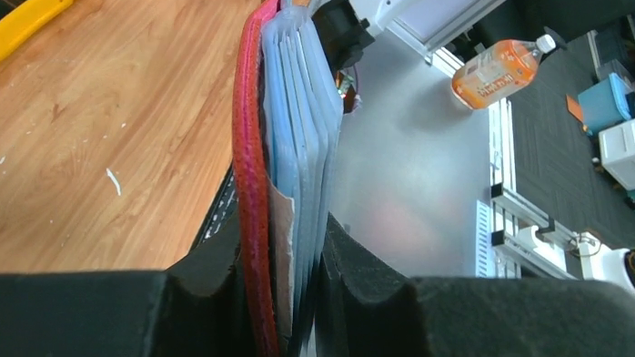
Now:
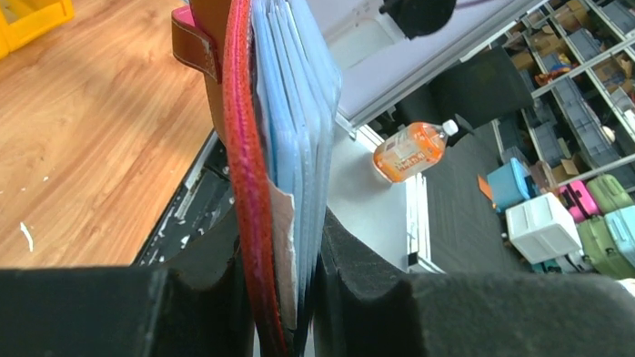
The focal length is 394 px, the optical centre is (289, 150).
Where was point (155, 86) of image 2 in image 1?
[217, 23]
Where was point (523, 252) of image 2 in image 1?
[618, 178]
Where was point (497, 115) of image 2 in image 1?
[596, 24]
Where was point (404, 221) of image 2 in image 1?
[487, 151]
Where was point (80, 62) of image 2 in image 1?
[141, 3]
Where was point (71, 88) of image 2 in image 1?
[136, 32]
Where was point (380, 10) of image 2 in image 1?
out of view
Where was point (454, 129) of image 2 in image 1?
[551, 45]
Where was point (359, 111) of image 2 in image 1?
[435, 33]
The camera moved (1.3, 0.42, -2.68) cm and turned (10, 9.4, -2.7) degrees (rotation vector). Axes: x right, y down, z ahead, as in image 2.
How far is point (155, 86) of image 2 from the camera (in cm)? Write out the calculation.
Same point in image 1: (217, 23)
Lens distortion: small
Corrected for the turn = (217, 23) rotated by (-10, -9.4, 2.7) degrees = (156, 87)
Parallax in x = 156 - 155 = 1 px, too small to triangulate
Depth ≈ 63.2 cm
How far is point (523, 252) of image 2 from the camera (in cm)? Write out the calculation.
Same point in image 1: (618, 178)
Lens distortion: small
Corrected for the turn = (618, 178) rotated by (-10, -9.4, 2.7) degrees = (525, 255)
Parallax in y = 255 - 252 = 3 px, too small to triangulate
Depth ≈ 341.6 cm
